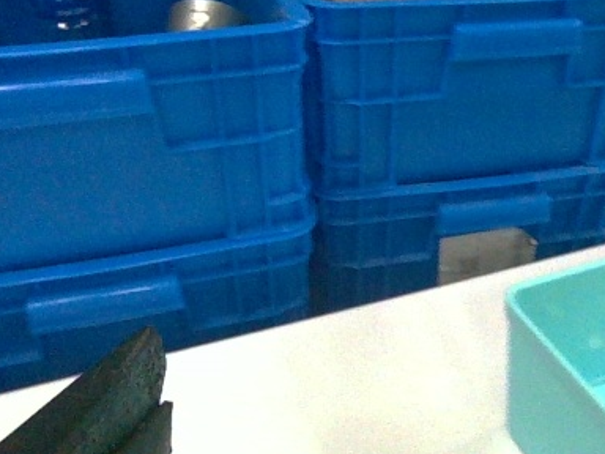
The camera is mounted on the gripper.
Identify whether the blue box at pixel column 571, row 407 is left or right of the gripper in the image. right
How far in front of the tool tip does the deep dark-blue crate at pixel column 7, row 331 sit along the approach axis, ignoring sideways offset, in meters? 0.264
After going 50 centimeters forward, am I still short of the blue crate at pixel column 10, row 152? No.
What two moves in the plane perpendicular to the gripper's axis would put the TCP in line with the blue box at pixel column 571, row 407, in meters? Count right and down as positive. (0.083, 0.167)
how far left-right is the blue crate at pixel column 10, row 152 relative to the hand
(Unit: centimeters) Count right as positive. -23.1
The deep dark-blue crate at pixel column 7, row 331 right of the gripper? No.
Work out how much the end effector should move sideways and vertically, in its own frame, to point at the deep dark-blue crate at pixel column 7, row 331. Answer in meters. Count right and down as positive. (-0.269, 0.246)
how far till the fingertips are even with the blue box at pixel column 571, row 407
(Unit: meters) 0.127
